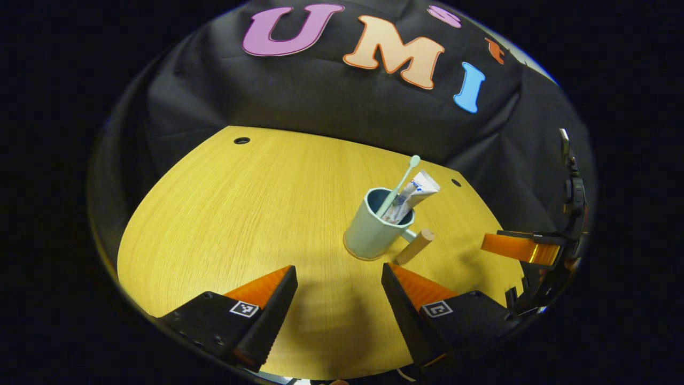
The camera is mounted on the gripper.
Query: Is pixel (224,135) located more distant from the camera compared to pixel (406,297)? Reply YES or NO.
Result: YES.
Query: Is it pixel (422,152) or pixel (436,252) that's farther from the camera?
Result: pixel (422,152)
Query: For my depth test, please say which of pixel (420,265) and pixel (325,151) is the farther object.
Result: pixel (325,151)
Query: Pixel (224,135) and pixel (422,152): distance? Report lengths in centimetres. Roughly is fine. Number only.
Result: 81
Query: What distance is there between pixel (420,265) and pixel (325,151)? Report lengths in centimetres. Roughly is fine. Number only.
Result: 45
